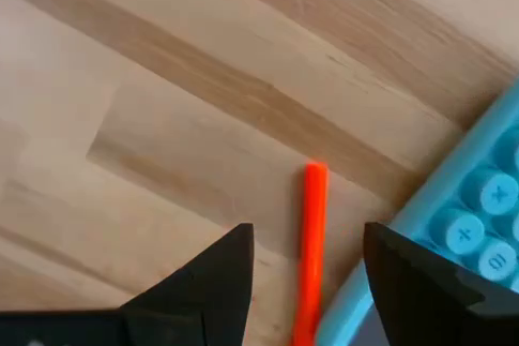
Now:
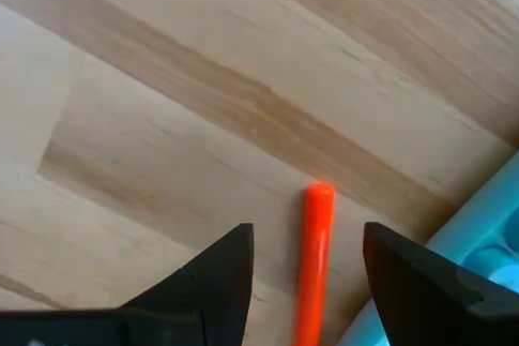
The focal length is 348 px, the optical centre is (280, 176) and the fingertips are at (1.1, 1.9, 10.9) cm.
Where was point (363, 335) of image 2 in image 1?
[351, 297]
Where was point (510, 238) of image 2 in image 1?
[465, 196]
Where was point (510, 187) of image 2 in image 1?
[461, 157]
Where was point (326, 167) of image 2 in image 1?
[320, 148]
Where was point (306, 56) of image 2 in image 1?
[301, 61]
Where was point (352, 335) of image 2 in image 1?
[343, 297]
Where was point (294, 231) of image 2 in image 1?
[295, 203]
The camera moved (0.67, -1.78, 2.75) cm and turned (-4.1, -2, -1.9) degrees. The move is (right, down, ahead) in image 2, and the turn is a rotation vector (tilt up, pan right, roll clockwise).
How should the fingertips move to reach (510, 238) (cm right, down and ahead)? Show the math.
Same point in image 1: (465, 196)
Lens distortion: small
Without the rotation = (465, 196) rotated by (4.1, 2, 1.9) degrees = (480, 178)
Parallax in y = 178 − 238 = -60 px
Pixels from centre = 178 − 176 = 2 px
Depth = (focal length × move down − pixels from centre × move ahead) / parallax = (348 × (-1.78) − 2 × 2.75) / (-60) = (-619.44 − 5.5) / (-60) = -624.94 / (-60) = 10.4 cm
Right of the camera = (x − centre x) × depth / focal length = (510 − 280) × 10.4 / 348 = 6.9 cm
Down from the camera = (y − centre y) × depth / focal length = (238 − 176) × 10.4 / 348 = 1.9 cm
Offset = (right, down, depth) − fingertips = (6.9, 1.9, 10.4) − (1.1, 1.9, 10.9) = (5.8, 0.0, -0.5) cm
Would the fingertips close on that exact spot? no
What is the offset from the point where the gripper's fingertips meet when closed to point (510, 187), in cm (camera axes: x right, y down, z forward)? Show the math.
Same point in image 1: (461, 157)
Lens distortion: small
Without the rotation = (461, 157) rotated by (4.1, 2, 1.9) degrees = (479, 138)
Parallax in y = 138 − 187 = -49 px
Pixels from centre = 138 − 176 = -38 px
Depth = (focal length × move down − pixels from centre × move ahead) / parallax = (348 × (-1.78) − (-38) × 2.75) / (-49) = (-619.44 − (-104.5)) / (-49) = -514.94 / (-49) = 10.5 cm
Right of the camera = (x − centre x) × depth / focal length = (510 − 280) × 10.5 / 348 = 6.9 cm
Down from the camera = (y − centre y) × depth / focal length = (187 − 176) × 10.5 / 348 = 0.3 cm
Offset = (right, down, depth) − fingertips = (6.9, 0.3, 10.5) − (1.1, 1.9, 10.9) = (5.8, -1.6, -0.4) cm
Would the fingertips close on that exact spot? no
